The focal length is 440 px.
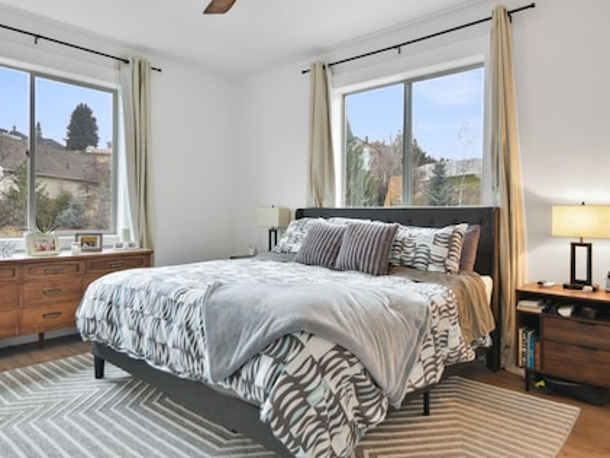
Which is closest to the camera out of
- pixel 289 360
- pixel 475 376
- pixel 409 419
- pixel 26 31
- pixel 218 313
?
pixel 289 360

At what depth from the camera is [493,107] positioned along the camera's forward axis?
3.44 metres

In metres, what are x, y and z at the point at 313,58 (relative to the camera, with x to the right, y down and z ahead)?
(0.10, -1.93, 4.86)

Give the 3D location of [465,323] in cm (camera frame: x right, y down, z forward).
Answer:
(104, 61, 281)

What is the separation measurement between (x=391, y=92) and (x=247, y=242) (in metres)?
2.58

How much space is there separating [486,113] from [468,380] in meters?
2.15

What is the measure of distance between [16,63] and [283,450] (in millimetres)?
4106

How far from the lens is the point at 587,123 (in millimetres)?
3061

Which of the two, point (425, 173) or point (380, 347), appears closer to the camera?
point (380, 347)

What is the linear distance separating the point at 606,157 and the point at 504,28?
125 cm

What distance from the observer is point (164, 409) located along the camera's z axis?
8.87 ft

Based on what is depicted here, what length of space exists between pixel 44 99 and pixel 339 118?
3.00 meters

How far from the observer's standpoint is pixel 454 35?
375 centimetres

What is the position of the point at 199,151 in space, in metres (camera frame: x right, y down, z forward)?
(-1.31, -0.97, 5.38)

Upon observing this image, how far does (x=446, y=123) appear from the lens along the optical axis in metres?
4.03

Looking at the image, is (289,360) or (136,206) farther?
(136,206)

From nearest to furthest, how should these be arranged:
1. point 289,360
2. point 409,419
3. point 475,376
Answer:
point 289,360 → point 409,419 → point 475,376

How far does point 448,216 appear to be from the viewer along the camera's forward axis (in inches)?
146

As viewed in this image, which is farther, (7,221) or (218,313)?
(7,221)

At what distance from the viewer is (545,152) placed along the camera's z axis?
3.26m

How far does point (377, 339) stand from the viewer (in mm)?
2025

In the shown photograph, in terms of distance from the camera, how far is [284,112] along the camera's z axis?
5.16 m

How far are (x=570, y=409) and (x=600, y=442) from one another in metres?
0.38
